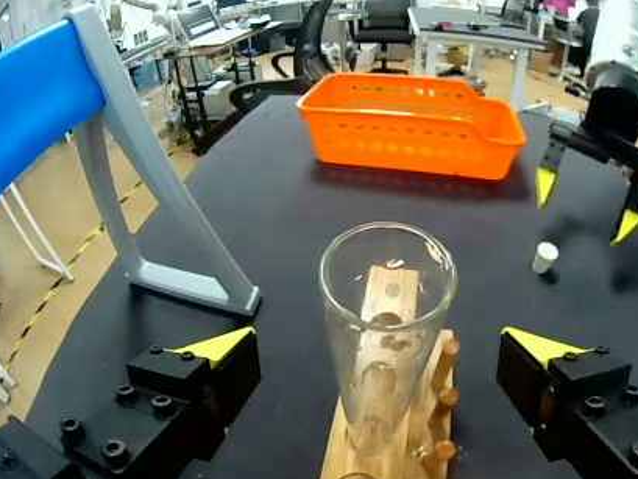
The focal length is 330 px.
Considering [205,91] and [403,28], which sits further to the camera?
[403,28]

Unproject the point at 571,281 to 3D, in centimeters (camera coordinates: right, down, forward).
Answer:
(24.8, 4.8, 25.8)

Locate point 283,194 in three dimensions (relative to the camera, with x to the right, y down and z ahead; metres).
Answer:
(-0.046, -0.056, 0.413)

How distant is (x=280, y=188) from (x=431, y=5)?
4920mm

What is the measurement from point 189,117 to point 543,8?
4.730m

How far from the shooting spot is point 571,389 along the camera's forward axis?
0.051m

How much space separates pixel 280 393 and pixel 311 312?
0.079 meters

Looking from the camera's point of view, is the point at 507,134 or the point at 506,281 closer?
the point at 506,281

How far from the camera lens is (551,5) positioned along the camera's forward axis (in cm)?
289.8

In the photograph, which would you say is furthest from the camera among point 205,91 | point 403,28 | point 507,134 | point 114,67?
point 403,28

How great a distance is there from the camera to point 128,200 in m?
1.891

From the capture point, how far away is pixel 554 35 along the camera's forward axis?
2.711 metres

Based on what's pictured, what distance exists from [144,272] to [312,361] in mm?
205

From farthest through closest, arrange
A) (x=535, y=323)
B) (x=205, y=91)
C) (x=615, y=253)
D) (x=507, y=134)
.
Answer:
(x=205, y=91)
(x=507, y=134)
(x=615, y=253)
(x=535, y=323)

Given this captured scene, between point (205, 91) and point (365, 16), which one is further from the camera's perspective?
point (205, 91)

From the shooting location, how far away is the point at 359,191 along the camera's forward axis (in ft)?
1.312

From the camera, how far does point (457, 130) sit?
344 mm

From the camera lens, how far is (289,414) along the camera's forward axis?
223mm

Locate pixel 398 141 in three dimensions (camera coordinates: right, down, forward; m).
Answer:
(0.096, -0.120, 0.385)

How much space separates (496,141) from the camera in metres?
0.336

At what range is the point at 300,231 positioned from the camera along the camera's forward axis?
1.186 feet

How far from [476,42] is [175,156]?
2063mm

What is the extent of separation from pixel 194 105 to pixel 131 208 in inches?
36.65
